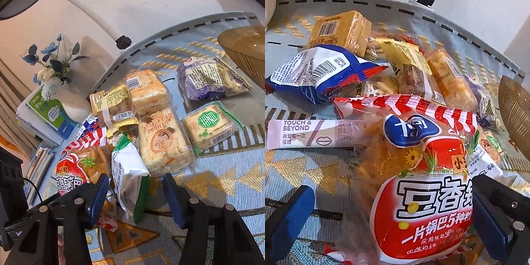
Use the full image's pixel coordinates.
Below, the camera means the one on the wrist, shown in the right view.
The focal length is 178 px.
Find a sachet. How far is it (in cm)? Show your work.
Pixel: (309, 133)
Edges: (318, 119), (318, 147)
Size in pixels = 147 - 119 = 28 px
Real size ~ 2.0 cm
Depth = focal length * real size / size in pixels = 178 * 2.0 / 28 = 12.7 cm
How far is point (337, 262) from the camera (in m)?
0.09
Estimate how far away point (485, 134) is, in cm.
18.7
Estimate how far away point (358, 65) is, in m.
0.14
